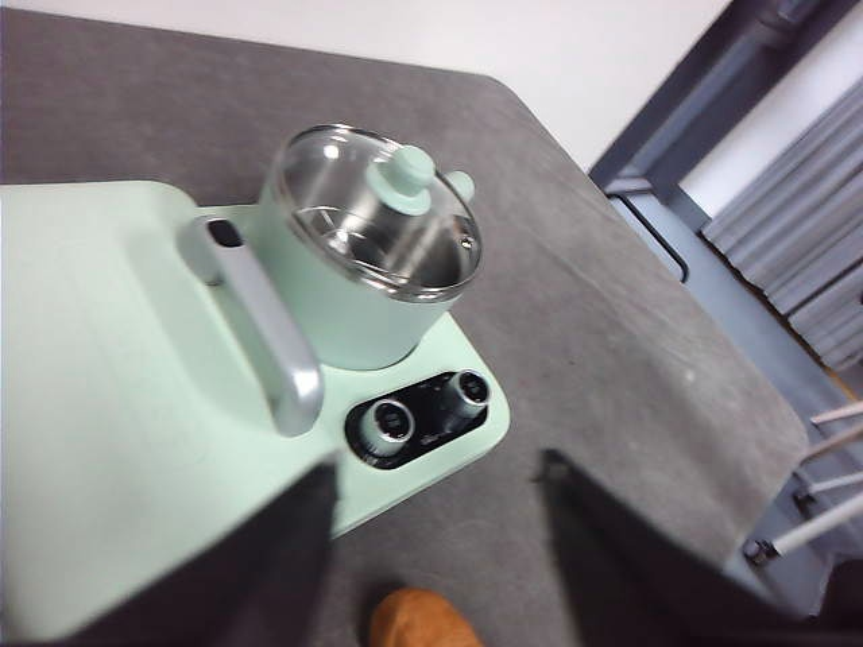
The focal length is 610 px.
Please report the distance between the lens and the lid. Use centimetres. A rough figure will do. Tell me briefly.

The lid sits about 42 centimeters away.

How long is the lid, measured along its longest visible side in centimetres? A rough figure will do. Tell me briefly.

Maybe 15 centimeters.

